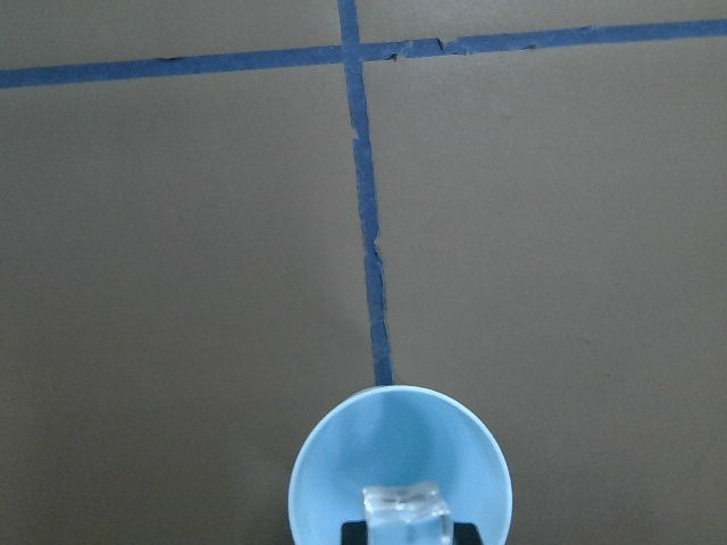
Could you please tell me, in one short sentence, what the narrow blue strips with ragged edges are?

They are strips of blue tape stuck to the surface.

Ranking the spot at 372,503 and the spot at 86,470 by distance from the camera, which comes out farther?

Between the spot at 372,503 and the spot at 86,470, the more distant from the lens is the spot at 86,470.

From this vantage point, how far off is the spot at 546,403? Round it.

In camera coordinates, the spot at 546,403 has a depth of 0.27 meters.

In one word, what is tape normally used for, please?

Sticking

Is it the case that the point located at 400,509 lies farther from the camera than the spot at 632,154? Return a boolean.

False

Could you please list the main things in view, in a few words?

Light blue round container, blue tape, brown surface, gripper

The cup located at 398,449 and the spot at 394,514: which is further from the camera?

Between the cup located at 398,449 and the spot at 394,514, the more distant from the lens is the cup located at 398,449.

